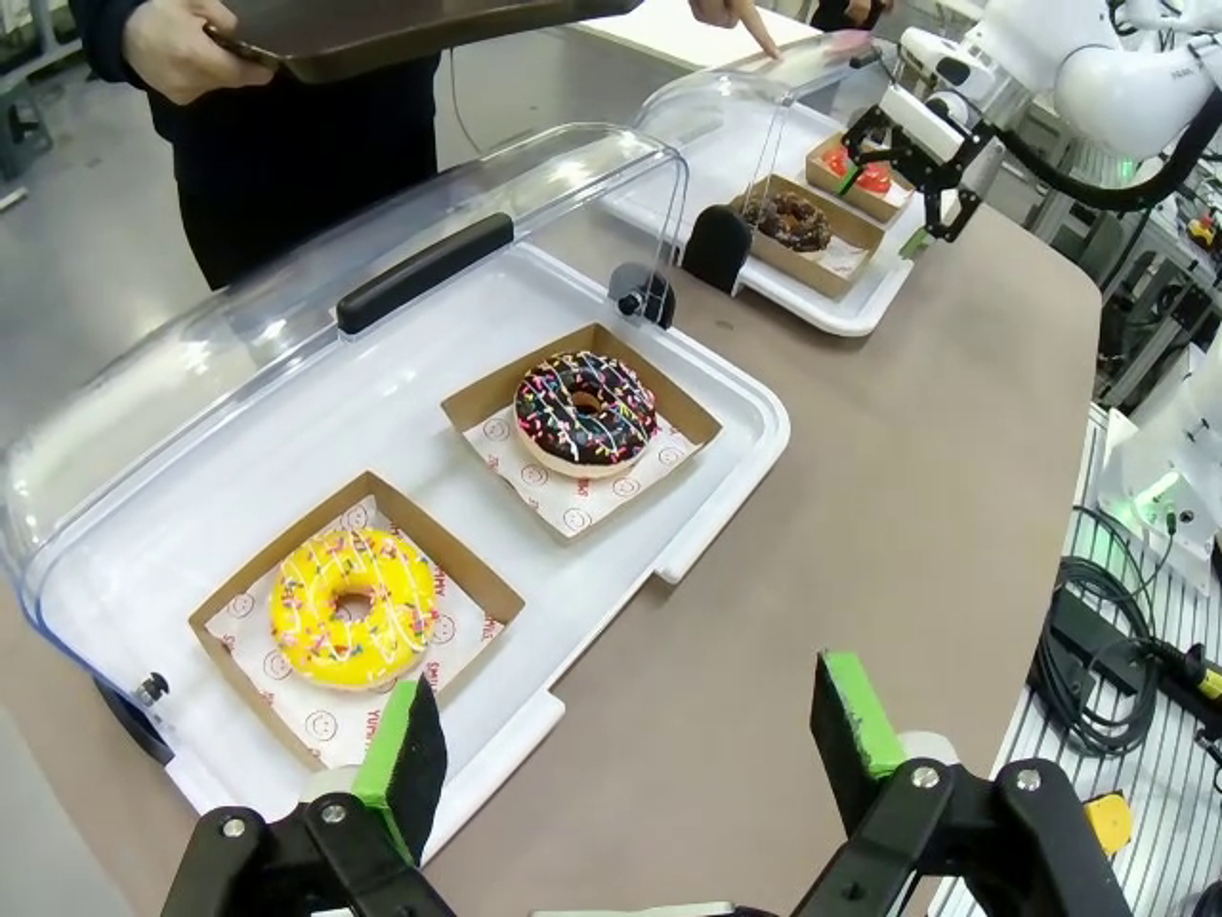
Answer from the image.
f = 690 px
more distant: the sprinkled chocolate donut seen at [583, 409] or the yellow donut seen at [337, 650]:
The sprinkled chocolate donut
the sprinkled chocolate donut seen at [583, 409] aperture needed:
9.0 centimetres
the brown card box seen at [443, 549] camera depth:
38.7 centimetres
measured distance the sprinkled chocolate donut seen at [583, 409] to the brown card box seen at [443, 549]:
13.2 centimetres
